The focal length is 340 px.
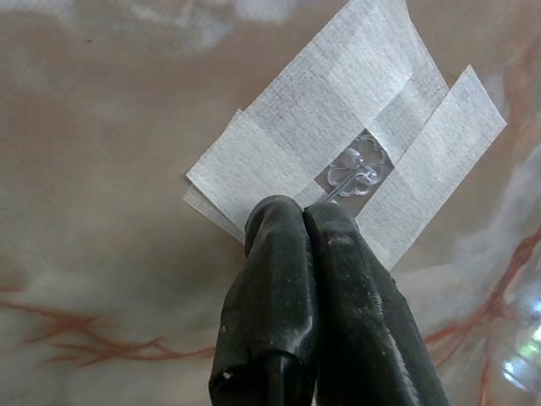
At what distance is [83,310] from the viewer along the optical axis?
10.9 centimetres

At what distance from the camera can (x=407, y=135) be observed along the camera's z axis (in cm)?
13.1

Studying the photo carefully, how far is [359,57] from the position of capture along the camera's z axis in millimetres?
115

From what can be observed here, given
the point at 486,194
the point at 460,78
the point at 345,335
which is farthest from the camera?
the point at 486,194

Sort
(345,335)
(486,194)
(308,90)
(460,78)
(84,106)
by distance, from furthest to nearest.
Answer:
1. (486,194)
2. (460,78)
3. (308,90)
4. (84,106)
5. (345,335)

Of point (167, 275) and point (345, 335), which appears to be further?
point (167, 275)

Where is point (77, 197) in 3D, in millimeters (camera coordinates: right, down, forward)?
(-54, -1, 97)

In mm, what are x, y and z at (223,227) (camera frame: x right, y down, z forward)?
(-15, 10, 115)

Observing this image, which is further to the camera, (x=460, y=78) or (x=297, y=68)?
(x=460, y=78)

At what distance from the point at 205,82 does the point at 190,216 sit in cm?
4.2

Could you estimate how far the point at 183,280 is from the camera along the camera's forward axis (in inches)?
4.57

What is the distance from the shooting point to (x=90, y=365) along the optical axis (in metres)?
0.116

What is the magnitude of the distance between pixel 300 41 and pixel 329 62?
0.040 feet

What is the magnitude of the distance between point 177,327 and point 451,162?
13.0 cm

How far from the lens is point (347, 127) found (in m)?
0.121

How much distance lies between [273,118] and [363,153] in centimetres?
3.8

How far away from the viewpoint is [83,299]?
107 mm

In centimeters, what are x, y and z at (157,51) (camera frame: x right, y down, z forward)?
(-3.0, -4.1, 9.4)

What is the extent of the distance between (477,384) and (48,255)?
266 millimetres

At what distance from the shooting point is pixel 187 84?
0.326ft

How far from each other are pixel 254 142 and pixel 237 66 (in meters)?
0.024

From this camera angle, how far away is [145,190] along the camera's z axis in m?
0.103

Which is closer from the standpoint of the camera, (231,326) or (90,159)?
(231,326)
